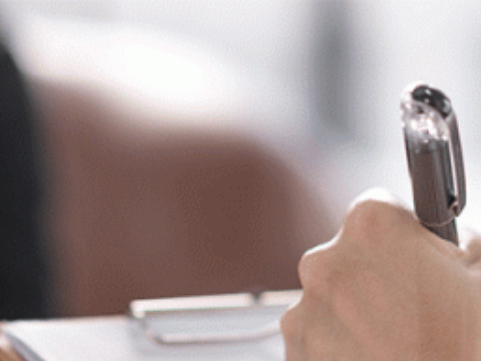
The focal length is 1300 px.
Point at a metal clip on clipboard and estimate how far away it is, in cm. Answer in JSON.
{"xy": [212, 317], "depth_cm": 51.2}
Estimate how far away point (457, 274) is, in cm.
41.0
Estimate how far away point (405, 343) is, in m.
0.407
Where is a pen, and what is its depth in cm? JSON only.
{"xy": [433, 158], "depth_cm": 41.7}
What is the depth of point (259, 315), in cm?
51.5
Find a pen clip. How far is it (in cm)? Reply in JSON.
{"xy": [435, 128], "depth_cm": 41.6}
